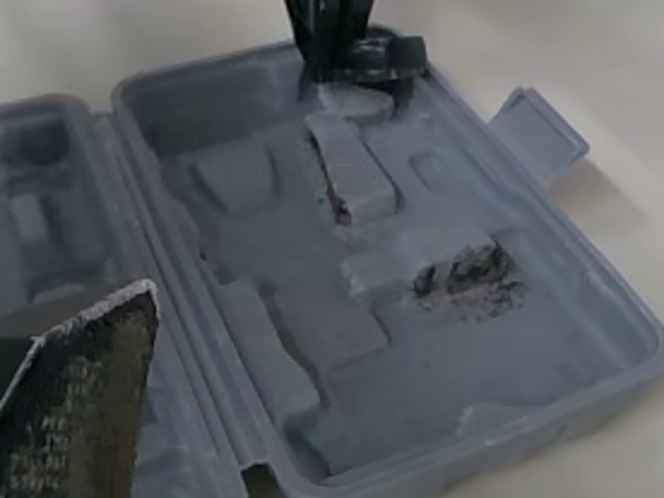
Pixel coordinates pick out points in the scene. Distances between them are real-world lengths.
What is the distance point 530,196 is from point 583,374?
7.2cm

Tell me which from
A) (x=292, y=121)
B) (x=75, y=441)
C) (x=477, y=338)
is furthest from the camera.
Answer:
(x=292, y=121)

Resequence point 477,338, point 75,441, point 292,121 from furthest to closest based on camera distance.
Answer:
point 292,121 → point 477,338 → point 75,441

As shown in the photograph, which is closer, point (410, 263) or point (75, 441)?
point (75, 441)

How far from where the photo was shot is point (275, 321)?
28.5cm

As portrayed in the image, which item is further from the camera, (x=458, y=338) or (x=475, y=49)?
(x=475, y=49)

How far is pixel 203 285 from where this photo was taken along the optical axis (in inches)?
11.28

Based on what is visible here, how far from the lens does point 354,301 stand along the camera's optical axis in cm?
29.2

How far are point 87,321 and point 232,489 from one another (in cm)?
16.0

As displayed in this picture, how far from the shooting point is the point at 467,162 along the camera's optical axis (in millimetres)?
336

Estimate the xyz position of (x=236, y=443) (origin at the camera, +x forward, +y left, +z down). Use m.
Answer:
(0.247, 0.025, 0.051)

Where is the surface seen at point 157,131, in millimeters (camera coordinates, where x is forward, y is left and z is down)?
(355, 65, -44)

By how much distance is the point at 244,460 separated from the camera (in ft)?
0.797

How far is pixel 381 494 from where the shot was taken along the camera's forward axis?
0.237 meters

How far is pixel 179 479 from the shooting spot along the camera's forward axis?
245mm

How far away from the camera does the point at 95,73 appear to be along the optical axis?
0.405 meters

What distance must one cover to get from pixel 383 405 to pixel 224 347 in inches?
1.87

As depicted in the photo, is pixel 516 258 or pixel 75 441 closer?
pixel 75 441

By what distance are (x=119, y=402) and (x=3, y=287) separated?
22.5cm

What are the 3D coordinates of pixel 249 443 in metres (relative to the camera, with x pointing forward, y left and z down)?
(0.246, 0.022, 0.050)

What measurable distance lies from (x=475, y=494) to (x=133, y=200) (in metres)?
0.148

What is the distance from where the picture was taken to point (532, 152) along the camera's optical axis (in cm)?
32.9

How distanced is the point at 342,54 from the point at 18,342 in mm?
292
